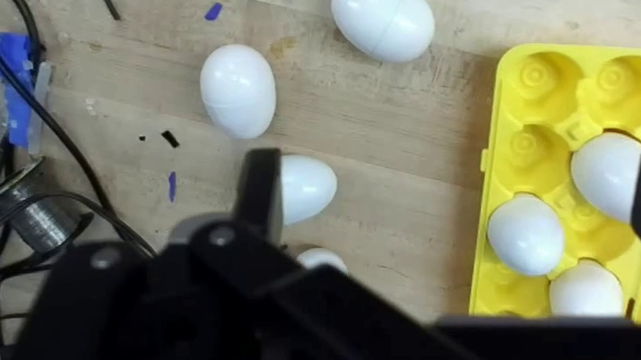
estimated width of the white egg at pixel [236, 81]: 2 inches
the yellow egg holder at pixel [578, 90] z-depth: 15 inches
